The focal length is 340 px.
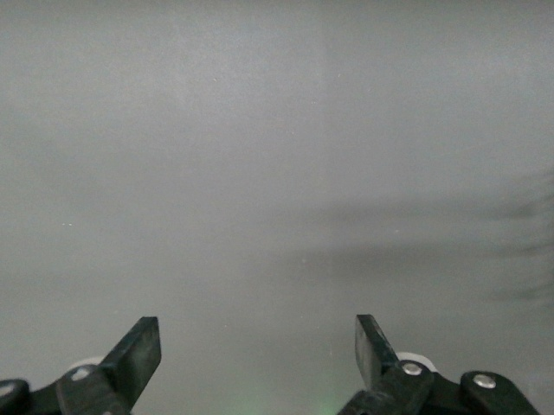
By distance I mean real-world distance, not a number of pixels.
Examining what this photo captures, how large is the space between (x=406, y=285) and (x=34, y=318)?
0.656 meters

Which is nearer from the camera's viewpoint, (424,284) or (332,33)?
(332,33)

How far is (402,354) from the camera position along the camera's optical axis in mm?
580

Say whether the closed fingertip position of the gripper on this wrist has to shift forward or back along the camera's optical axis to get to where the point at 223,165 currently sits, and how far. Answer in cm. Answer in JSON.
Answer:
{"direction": "forward", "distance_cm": 35.7}

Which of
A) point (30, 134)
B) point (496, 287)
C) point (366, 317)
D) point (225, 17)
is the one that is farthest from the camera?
point (496, 287)

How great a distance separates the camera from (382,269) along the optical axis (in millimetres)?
557

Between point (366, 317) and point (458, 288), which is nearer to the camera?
point (366, 317)

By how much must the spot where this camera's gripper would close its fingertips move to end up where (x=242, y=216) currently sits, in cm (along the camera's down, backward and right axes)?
(-5.4, -37.6, -4.9)

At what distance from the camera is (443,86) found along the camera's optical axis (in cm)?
48.6

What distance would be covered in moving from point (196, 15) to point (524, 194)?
56.4cm

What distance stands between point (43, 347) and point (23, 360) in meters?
0.051

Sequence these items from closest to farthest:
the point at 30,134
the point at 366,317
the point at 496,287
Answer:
the point at 366,317
the point at 30,134
the point at 496,287

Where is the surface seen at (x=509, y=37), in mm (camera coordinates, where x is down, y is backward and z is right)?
(-245, -468, 323)

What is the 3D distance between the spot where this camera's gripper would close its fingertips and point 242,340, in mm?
466

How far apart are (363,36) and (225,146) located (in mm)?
255

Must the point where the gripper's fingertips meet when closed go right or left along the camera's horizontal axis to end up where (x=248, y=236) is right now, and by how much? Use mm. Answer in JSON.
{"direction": "left", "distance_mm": 41}

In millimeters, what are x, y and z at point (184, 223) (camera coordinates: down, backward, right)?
(20, -546, -154)

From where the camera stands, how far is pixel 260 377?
0.614m

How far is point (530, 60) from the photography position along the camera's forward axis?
0.475 meters

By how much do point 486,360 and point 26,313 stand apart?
32.48 inches

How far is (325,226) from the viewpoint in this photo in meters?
0.541

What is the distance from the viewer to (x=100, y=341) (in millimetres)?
603

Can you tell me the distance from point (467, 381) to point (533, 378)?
0.690 m

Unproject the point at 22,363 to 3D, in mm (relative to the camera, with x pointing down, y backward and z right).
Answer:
(283, -617, -477)

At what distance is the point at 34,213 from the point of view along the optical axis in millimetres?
547

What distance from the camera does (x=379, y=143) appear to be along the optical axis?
1.666ft

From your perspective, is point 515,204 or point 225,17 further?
point 515,204
